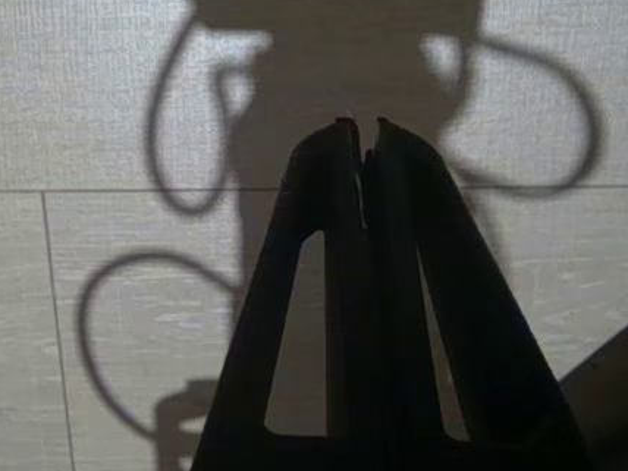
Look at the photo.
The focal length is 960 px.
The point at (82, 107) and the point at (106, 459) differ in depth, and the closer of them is the point at (82, 107).
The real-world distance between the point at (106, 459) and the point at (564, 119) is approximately 304 millimetres.
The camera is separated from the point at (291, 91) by 451 millimetres.
